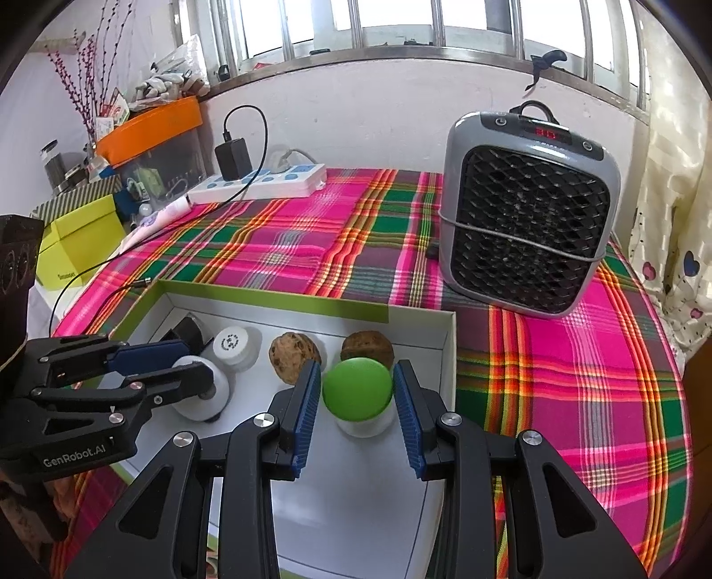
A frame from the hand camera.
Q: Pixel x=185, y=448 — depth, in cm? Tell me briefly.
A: Approximately 5.9 cm.
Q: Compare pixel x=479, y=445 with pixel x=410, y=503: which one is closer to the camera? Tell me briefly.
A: The nearer one is pixel x=479, y=445.
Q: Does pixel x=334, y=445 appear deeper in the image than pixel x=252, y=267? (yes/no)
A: no
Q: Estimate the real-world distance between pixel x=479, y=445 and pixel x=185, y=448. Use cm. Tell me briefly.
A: 8.5 cm
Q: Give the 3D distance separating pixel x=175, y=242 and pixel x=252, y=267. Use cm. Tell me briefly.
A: 17.9 cm or so.
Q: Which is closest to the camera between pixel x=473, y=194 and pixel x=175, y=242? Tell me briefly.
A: Pretty sure it's pixel x=473, y=194.
